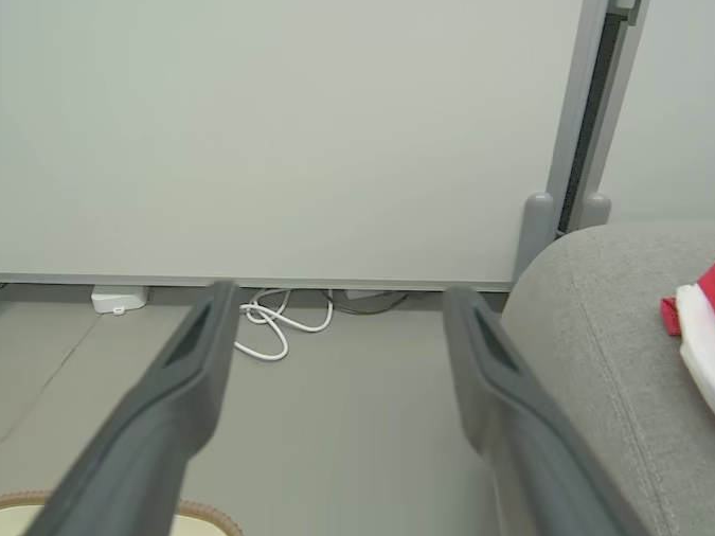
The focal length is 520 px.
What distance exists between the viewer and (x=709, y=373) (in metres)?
0.27

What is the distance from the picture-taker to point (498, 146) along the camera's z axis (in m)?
0.72

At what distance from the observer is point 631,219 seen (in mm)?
770

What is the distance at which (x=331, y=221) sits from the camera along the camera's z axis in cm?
80.0

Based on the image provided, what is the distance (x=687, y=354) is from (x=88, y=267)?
881 millimetres

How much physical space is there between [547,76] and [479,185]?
0.554 ft

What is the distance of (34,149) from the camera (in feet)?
2.49

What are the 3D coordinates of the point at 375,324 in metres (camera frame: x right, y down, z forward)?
(0.029, 0.097, 0.886)

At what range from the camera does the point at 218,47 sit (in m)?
0.66

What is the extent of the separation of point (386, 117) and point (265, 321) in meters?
0.41

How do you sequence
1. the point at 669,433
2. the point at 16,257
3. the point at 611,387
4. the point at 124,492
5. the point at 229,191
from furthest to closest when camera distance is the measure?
the point at 16,257, the point at 229,191, the point at 611,387, the point at 669,433, the point at 124,492

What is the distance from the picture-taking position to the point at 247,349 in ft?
2.72

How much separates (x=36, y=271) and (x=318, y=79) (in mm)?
614

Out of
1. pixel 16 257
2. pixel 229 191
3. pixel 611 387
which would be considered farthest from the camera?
pixel 16 257

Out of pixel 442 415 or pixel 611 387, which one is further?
pixel 442 415

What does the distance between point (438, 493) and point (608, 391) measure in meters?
0.37

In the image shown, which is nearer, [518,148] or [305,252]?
[518,148]

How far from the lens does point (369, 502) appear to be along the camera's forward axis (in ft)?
2.04

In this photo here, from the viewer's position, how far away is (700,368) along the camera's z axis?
0.28 meters

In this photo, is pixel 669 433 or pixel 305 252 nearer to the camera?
pixel 669 433

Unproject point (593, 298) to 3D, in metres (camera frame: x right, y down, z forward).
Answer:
(0.179, 0.023, 0.395)

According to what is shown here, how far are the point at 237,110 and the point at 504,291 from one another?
50.8 centimetres

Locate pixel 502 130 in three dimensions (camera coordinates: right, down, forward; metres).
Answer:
(0.196, -0.186, 0.704)
